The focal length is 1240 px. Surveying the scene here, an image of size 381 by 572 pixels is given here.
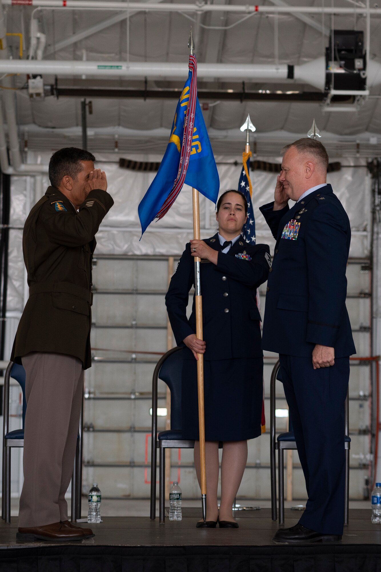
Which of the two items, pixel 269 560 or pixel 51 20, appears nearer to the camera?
pixel 269 560

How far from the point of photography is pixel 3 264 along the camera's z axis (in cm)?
1744

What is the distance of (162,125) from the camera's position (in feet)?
59.1

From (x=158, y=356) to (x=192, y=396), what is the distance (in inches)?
432

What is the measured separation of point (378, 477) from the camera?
1680cm

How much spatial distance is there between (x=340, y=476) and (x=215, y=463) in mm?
1564

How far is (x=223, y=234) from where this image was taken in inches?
283

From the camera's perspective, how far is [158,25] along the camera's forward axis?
15.0m

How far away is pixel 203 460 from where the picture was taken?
627 centimetres

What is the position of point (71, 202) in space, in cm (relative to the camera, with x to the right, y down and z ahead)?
(-55, -39, 580)

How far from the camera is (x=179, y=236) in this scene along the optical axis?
17.9 m

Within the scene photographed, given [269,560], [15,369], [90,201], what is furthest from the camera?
[15,369]

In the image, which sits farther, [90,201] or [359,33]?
[359,33]

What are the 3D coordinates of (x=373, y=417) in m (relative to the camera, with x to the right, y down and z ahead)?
(2.56, 1.84, 17.42)

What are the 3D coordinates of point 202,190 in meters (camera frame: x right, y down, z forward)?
(0.06, -0.53, 6.96)

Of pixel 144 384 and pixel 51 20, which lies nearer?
pixel 51 20

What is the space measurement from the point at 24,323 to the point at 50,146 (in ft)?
41.9

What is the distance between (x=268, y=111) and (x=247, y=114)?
36cm

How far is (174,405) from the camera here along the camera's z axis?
293 inches

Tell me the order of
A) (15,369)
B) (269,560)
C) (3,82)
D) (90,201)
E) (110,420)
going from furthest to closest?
(110,420), (3,82), (15,369), (90,201), (269,560)

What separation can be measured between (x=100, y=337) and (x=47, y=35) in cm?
464

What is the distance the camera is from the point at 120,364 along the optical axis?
17.5 m

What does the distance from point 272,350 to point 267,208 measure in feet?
4.07
